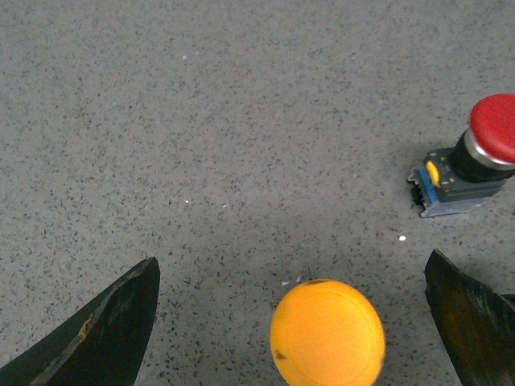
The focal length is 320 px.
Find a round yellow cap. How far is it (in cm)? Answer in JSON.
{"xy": [327, 333], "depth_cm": 10.0}
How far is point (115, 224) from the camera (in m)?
0.200
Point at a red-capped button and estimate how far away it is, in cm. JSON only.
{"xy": [492, 129], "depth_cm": 14.1}
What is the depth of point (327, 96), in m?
0.244
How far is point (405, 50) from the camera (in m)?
0.266
